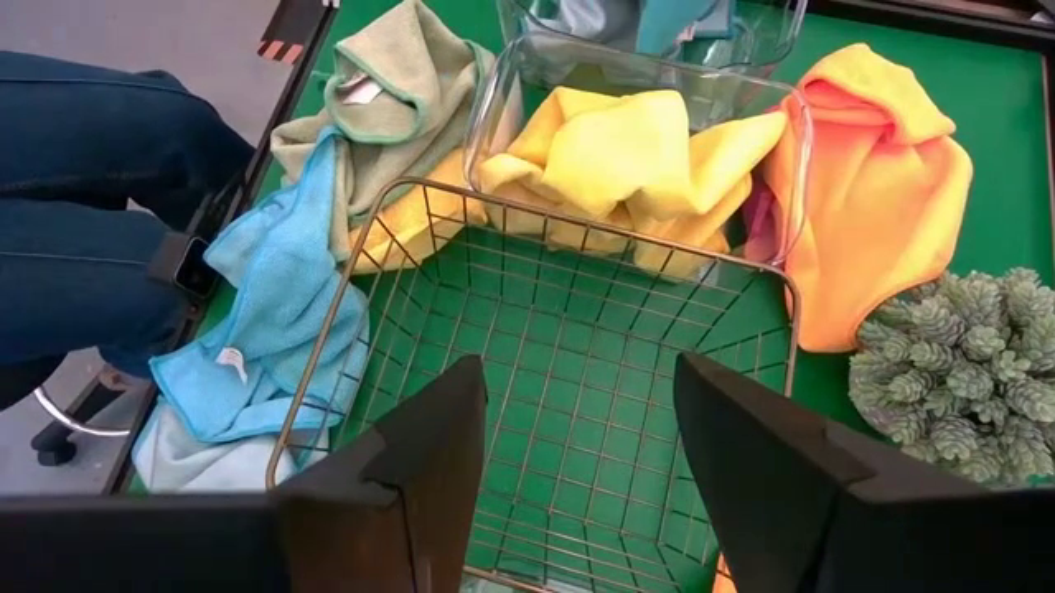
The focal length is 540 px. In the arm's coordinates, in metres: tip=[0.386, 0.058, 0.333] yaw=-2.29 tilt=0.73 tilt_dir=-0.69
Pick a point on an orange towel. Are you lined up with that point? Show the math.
Orange towel: pixel (874, 247)
Where the gripper would land if lowered straight down: (548, 475)
Error right in the picture ≈ 0.259 m
Error up in the picture ≈ 0.168 m
Picture right, in the arm's axes = (cos(yaw), sin(yaw)) = (cos(-2.29), sin(-2.29)) = (-0.659, -0.752)
Picture up, in the arm's axes = (-sin(yaw), cos(yaw)) = (0.752, -0.659)
Move = error right × picture right + error up × picture up = 0.259 × (-0.659, -0.752) + 0.168 × (0.752, -0.659) = (-0.044, -0.305) m
Target = tip + move = (0.386, 0.058) + (-0.044, -0.305) = (0.342, -0.247) m
Length of the move = √((-0.044)² + (-0.305)²) = 0.308 m
Lined up (within 0.02 m)? 0.308 ≥ 0.02, so no
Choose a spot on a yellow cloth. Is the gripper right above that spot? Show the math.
Yellow cloth: pixel (602, 163)
Where the gripper would land if lowered straight down: (548, 475)
Error right in the picture ≈ 0.037 m
Error up in the picture ≈ 0.200 m
Picture right, in the arm's axes = (cos(yaw), sin(yaw)) = (cos(-2.29), sin(-2.29)) = (-0.659, -0.752)
Picture up, in the arm's axes = (-sin(yaw), cos(yaw)) = (0.752, -0.659)
Move = error right × picture right + error up × picture up = 0.037 × (-0.659, -0.752) + 0.200 × (0.752, -0.659) = (0.126, -0.160) m
Target = tip + move = (0.386, 0.058) + (0.126, -0.160) = (0.512, -0.102) m
Length of the move = √(0.126² + (-0.160)²) = 0.204 m
Lined up (within 0.02 m)? 0.204 ≥ 0.02, so no
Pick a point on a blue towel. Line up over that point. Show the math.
Blue towel: pixel (228, 396)
Where the gripper would land if lowered straight down: (548, 475)
Error right in the picture ≈ -0.251 m
Error up in the picture ≈ 0.056 m
Picture right, in the arm's axes = (cos(yaw), sin(yaw)) = (cos(-2.29), sin(-2.29)) = (-0.659, -0.752)
Picture up, in the arm's axes = (-sin(yaw), cos(yaw)) = (0.752, -0.659)
Move = error right × picture right + error up × picture up = -0.251 × (-0.659, -0.752) + 0.056 × (0.752, -0.659) = (0.208, 0.152) m
Target = tip + move = (0.386, 0.058) + (0.208, 0.152) = (0.594, 0.210) m
Length of the move = √(0.208² + 0.152²) = 0.258 m
Lined up to begin with (within 0.02 m)? 0.258 ≥ 0.02, so no
